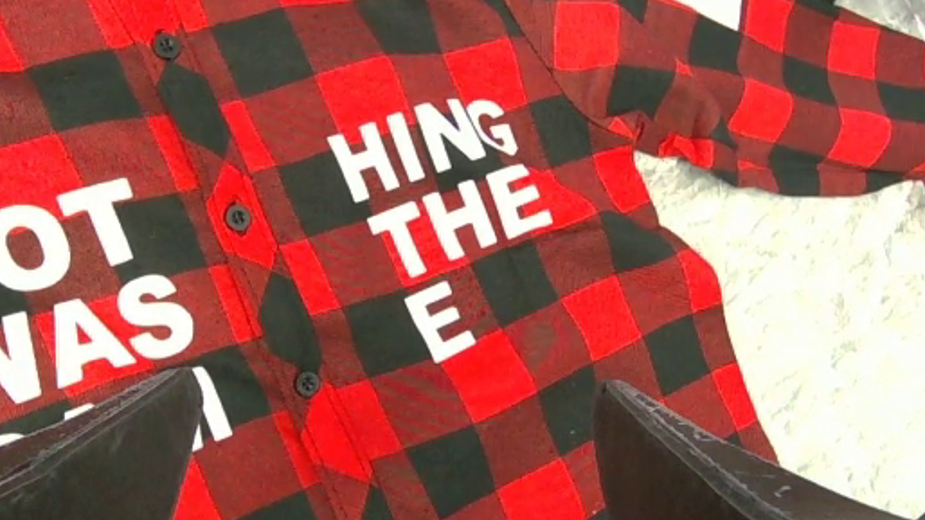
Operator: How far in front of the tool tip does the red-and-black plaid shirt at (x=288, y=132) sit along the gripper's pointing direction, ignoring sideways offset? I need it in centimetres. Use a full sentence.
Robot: The gripper's remaining advance to be level with the red-and-black plaid shirt at (x=288, y=132) is 20.1 centimetres.
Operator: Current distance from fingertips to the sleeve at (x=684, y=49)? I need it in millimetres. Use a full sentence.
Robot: The distance separating the sleeve at (x=684, y=49) from the fingertips is 379 millimetres.
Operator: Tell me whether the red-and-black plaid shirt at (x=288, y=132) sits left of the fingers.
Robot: yes
